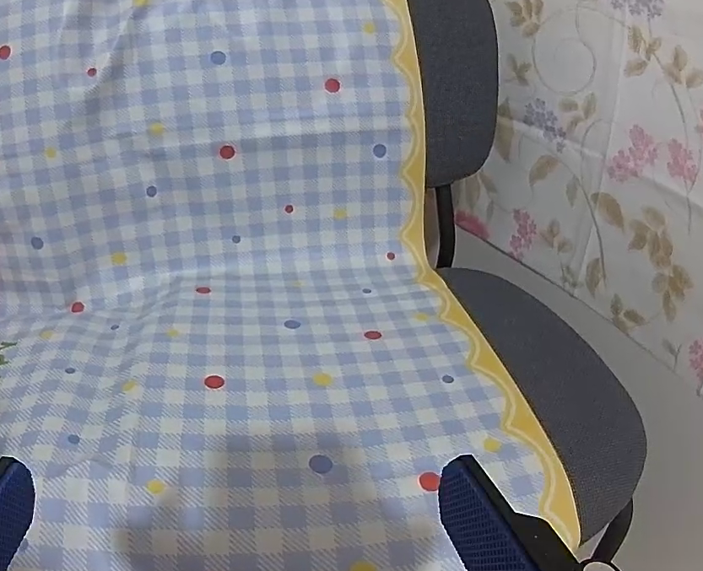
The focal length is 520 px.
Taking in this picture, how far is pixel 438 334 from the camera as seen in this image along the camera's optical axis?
1.525ft

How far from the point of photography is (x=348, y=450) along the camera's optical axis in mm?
337

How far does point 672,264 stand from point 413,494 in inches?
16.03

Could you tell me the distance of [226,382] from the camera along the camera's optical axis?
382 mm

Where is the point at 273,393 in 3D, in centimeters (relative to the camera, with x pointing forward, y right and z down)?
(38.0, -5.7, 8.1)

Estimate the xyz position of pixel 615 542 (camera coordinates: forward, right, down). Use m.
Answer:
(0.355, 0.232, 0.201)

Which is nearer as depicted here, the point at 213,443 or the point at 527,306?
the point at 213,443

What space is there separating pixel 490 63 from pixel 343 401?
0.41 metres

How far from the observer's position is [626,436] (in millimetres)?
360

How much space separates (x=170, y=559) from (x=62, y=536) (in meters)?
0.07

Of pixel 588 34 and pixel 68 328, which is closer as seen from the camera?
pixel 68 328

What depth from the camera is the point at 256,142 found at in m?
0.51

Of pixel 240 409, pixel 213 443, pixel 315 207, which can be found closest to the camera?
pixel 213 443

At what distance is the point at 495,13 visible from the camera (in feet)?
2.00

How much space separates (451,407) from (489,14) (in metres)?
0.43

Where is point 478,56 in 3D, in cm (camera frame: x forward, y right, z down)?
(53.4, 15.3, -25.3)

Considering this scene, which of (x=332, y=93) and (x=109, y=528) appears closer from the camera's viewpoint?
(x=109, y=528)

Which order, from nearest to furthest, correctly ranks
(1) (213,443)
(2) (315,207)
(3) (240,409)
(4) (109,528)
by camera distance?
(4) (109,528)
(1) (213,443)
(3) (240,409)
(2) (315,207)

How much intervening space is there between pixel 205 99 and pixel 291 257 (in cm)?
19.4

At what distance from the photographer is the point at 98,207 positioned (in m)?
0.48

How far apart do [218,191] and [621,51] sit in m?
0.48

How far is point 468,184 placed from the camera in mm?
760

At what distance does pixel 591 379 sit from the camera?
0.41 metres
